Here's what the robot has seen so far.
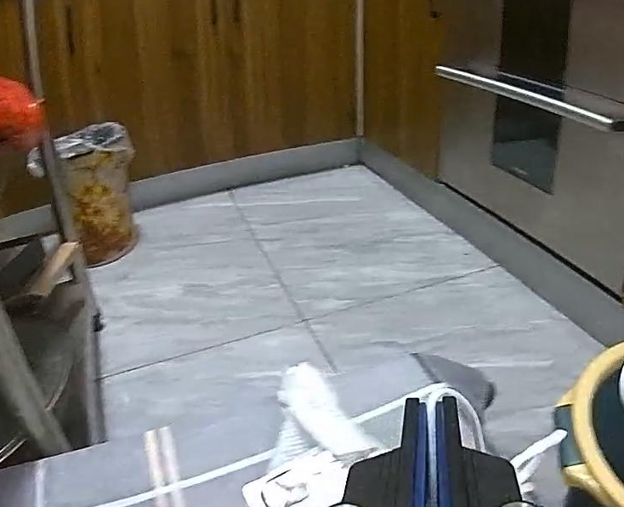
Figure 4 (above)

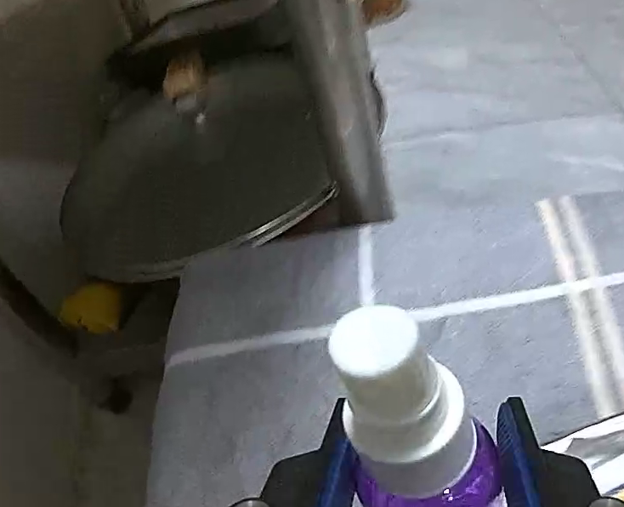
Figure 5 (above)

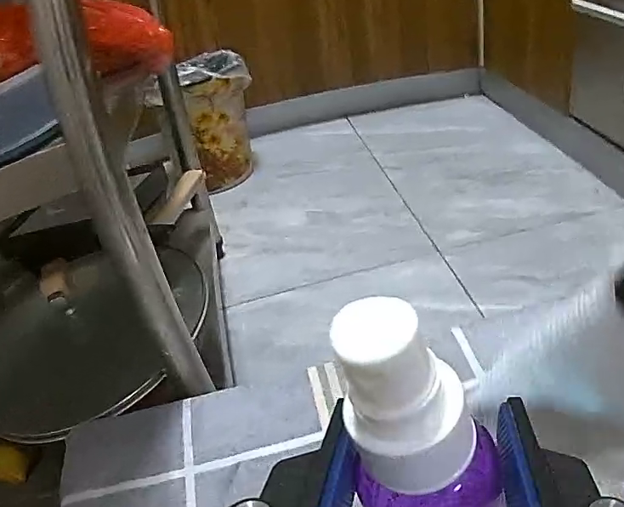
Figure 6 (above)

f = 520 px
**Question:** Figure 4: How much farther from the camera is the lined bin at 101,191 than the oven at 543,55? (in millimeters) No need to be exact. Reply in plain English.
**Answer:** Depth difference is 392 mm.

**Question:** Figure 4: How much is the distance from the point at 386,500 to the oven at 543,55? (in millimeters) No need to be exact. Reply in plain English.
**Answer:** It's about 914 mm.

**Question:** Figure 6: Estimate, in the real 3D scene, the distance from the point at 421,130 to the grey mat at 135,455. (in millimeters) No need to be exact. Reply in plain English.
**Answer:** Estimated: 1220 mm.

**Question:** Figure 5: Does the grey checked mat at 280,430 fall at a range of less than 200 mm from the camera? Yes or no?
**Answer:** No.

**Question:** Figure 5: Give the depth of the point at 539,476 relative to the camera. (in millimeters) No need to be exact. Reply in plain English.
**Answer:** I'd say 77 mm.

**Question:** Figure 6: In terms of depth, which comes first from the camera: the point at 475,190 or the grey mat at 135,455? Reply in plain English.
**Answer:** The grey mat at 135,455, I think.

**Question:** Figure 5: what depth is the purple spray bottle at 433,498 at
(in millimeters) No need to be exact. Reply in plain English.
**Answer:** The purple spray bottle at 433,498 sits about 88 mm away.

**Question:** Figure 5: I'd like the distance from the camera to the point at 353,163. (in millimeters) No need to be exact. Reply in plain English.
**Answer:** Roughly 334 mm from the viewpoint.

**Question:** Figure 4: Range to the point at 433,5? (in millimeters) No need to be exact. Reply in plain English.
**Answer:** Its depth is about 1109 mm.

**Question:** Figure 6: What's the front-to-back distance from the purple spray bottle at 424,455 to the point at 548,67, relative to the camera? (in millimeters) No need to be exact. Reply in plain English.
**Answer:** About 1073 mm further away.

